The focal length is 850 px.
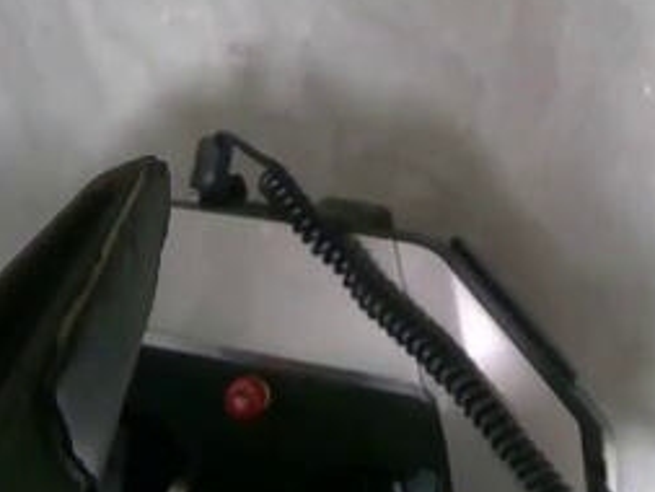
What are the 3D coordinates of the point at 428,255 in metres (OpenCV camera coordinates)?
(0.062, 0.005, 0.506)

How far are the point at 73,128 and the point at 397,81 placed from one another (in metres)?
0.343

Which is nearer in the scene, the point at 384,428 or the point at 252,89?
the point at 384,428

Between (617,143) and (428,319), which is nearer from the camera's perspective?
(428,319)

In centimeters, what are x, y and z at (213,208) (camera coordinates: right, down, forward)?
(-7.2, -2.5, 56.8)

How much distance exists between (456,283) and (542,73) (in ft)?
1.007

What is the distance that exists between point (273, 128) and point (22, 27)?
297 mm

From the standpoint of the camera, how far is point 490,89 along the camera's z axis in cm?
74.3

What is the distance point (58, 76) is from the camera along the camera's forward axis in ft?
2.930

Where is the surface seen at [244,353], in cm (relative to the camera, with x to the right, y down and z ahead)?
(-5.1, 6.8, 55.9)

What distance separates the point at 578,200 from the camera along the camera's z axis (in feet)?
2.372

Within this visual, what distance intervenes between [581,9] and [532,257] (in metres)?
0.223

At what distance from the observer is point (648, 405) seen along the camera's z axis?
71.8 cm

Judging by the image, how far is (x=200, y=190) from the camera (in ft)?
1.939

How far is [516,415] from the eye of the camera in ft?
1.604

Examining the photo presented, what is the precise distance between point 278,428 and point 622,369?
332 millimetres

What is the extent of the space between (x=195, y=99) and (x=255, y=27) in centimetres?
9.3

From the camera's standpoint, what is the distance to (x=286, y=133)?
814mm

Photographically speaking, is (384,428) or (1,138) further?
(1,138)

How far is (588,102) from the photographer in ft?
2.338

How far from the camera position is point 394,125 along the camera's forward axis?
77.7 cm
